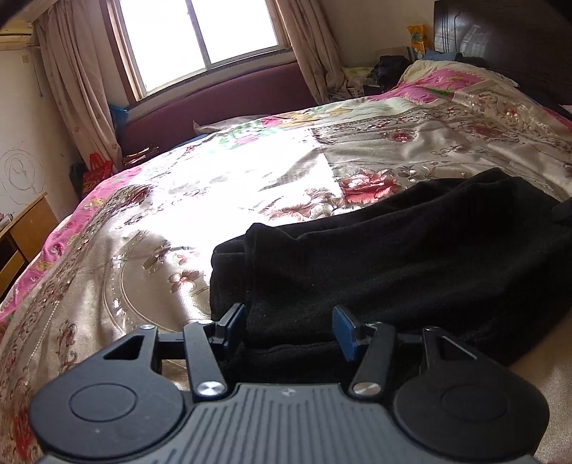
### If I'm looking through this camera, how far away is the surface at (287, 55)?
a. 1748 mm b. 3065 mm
a.

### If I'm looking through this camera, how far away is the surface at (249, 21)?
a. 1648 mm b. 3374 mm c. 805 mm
a.

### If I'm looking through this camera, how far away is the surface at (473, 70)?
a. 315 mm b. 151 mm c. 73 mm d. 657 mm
d.

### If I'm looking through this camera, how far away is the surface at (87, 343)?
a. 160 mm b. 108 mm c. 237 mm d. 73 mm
c.

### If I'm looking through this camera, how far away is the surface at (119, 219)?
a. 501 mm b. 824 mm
a.

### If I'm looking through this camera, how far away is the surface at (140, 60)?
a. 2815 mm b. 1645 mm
b.

